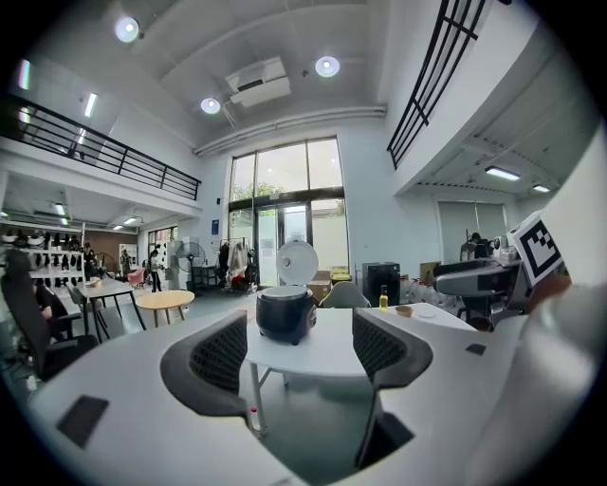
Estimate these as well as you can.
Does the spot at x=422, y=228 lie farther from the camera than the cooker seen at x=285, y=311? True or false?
True
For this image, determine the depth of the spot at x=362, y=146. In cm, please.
384.9 centimetres
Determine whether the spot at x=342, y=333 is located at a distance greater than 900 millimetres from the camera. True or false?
False
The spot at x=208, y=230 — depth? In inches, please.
194.5 inches
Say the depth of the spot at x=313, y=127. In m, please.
4.186 metres
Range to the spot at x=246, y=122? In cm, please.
436.0 centimetres
